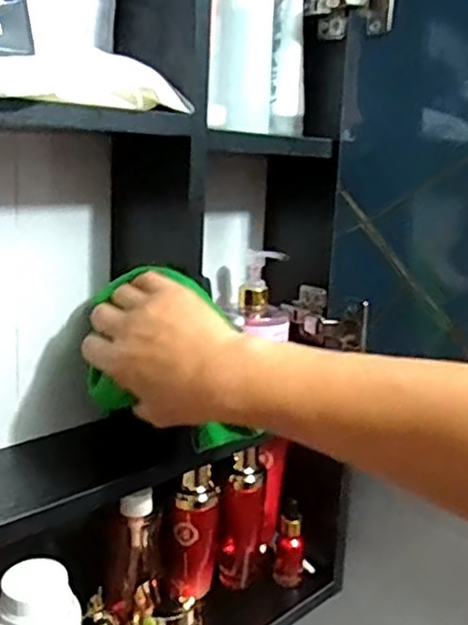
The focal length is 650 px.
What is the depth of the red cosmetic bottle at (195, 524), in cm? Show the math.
Edges: (199, 467), (188, 598)
True size ≈ 11.8 cm
Size in the image = √((199 - 188)² + (598 - 467)²) = 131 px
Depth = focal length × true size / size in the image = 650 × 11.8 / 131 = 58.5 cm
